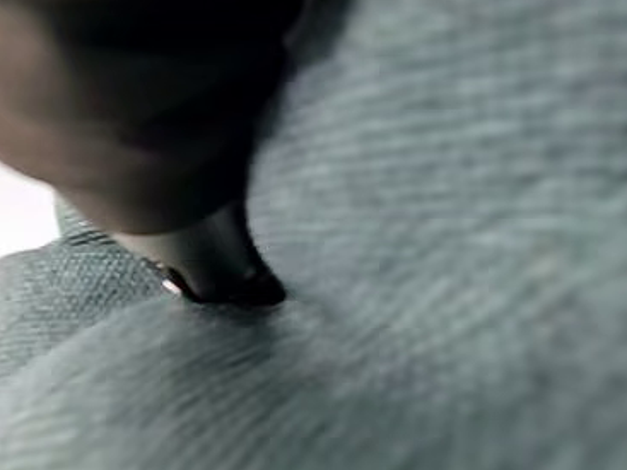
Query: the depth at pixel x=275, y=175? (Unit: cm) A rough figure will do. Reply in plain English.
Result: The range from the camera to pixel x=275, y=175 is 7 cm.
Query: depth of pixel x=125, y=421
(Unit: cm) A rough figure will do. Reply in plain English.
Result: The distance between the lens and pixel x=125, y=421 is 6 cm.
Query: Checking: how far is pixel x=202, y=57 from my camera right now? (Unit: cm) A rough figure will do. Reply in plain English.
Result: The camera is separated from pixel x=202, y=57 by 5 cm.
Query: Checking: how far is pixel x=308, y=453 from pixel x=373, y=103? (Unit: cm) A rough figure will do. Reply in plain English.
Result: The estimated distance from pixel x=373, y=103 to pixel x=308, y=453 is 4 cm.
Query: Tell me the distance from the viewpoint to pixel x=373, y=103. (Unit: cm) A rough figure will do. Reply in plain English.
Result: From the lens, pixel x=373, y=103 is about 6 cm away.
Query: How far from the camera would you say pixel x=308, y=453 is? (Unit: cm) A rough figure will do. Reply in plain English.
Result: The distance from the camera to pixel x=308, y=453 comes out to 5 cm.
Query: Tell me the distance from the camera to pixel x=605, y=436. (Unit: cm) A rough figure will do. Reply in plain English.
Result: From the lens, pixel x=605, y=436 is about 4 cm away.
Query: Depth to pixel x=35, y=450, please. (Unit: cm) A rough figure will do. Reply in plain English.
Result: Pixel x=35, y=450 appears at a camera distance of 6 cm.
